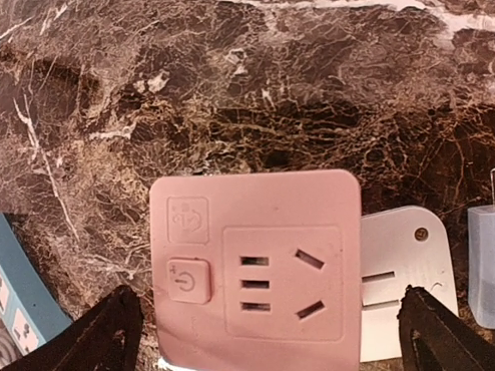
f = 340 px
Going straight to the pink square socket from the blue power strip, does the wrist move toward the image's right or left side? right
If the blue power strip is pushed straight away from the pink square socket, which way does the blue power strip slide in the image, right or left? left
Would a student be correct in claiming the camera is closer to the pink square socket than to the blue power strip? yes
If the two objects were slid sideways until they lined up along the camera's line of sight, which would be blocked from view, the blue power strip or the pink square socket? the blue power strip
